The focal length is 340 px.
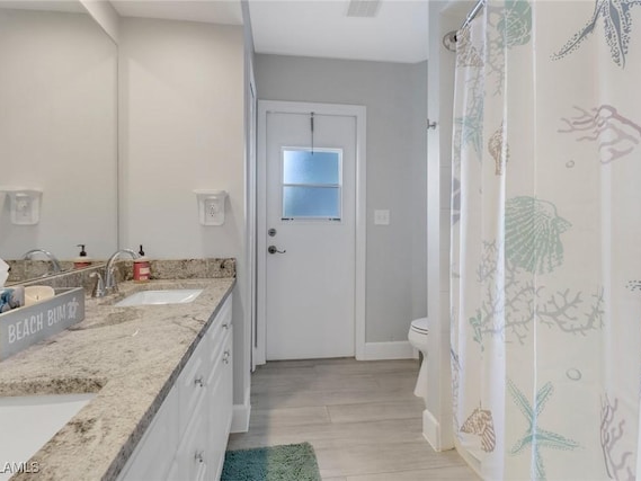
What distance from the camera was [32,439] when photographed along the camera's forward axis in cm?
64

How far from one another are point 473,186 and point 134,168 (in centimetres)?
171

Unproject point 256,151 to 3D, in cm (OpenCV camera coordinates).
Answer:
(-50, -70, 271)

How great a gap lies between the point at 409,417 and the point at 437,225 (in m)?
1.15

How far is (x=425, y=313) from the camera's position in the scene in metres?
2.86

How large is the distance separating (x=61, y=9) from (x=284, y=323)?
89.6 inches

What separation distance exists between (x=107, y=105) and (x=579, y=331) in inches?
84.1

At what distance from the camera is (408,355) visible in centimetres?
287

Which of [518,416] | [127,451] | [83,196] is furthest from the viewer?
[83,196]

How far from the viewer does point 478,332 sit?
4.28 ft

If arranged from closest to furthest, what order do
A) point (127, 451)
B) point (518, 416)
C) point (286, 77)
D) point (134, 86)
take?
point (127, 451), point (518, 416), point (134, 86), point (286, 77)

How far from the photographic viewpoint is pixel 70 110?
1.45 meters

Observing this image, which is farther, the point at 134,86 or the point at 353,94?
the point at 353,94

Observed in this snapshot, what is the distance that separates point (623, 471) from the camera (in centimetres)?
72

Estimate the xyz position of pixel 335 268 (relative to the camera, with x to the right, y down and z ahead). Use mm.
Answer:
(124, 235, 2863)

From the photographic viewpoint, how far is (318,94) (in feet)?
9.11

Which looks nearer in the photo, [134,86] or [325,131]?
[134,86]

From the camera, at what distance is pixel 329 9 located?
2.15 m

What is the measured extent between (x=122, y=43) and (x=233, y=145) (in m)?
0.80

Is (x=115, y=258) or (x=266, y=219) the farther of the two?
(x=266, y=219)

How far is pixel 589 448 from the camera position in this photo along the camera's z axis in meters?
0.81

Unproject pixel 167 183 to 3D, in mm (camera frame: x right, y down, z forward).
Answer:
(-845, -317, 1902)

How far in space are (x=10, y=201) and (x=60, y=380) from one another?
0.74 m
